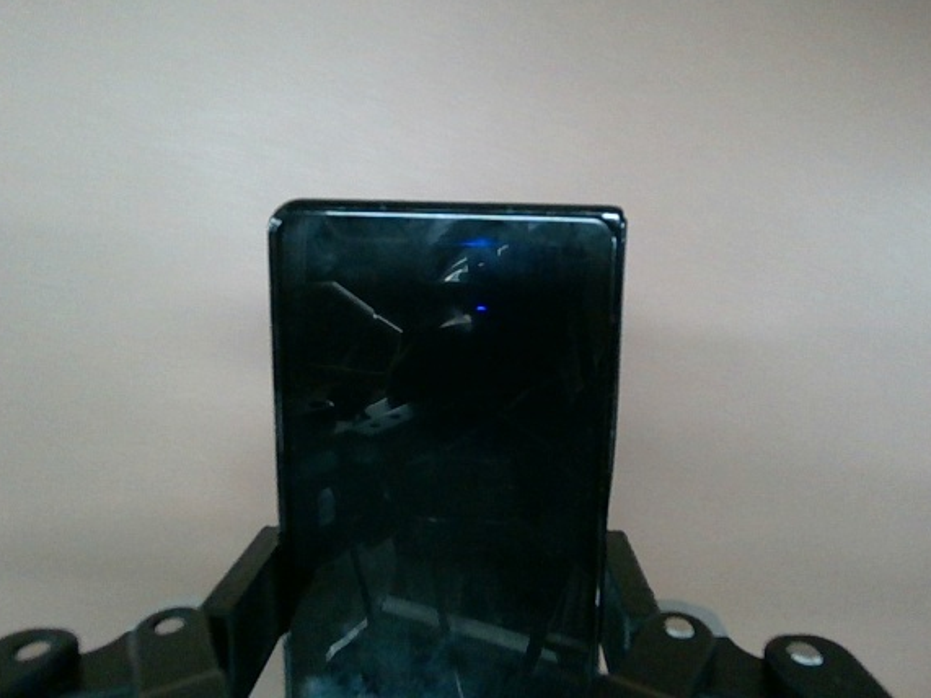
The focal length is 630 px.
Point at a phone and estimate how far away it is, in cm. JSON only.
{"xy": [447, 331], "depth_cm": 12.3}
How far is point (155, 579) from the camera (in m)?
0.311
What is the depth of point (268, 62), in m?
0.289
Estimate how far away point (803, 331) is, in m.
0.333
